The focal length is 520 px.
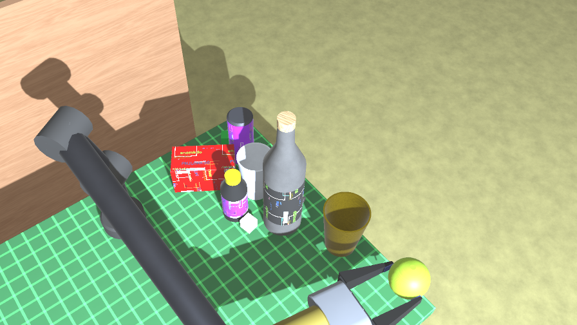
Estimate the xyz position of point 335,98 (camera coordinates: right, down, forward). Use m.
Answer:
(0.218, -0.297, 2.450)

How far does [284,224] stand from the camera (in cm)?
100.2

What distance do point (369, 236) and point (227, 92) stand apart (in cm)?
96.5

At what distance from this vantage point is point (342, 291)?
2.723ft

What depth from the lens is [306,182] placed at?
111.7cm

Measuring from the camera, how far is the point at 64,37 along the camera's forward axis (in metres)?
1.125

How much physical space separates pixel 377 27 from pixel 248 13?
697 millimetres

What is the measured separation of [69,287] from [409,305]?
0.603 meters

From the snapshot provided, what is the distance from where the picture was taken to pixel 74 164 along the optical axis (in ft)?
2.698

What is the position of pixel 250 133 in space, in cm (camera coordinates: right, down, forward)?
(-7.8, -6.0, 106.6)

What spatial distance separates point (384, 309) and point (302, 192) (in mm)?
258

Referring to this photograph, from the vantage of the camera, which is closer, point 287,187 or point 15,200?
point 287,187

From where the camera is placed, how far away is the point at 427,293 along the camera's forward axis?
6.134 ft

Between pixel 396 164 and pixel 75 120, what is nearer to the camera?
pixel 75 120

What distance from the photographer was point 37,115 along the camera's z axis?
1207 millimetres

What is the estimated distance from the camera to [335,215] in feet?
3.304

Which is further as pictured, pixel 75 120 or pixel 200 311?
pixel 75 120
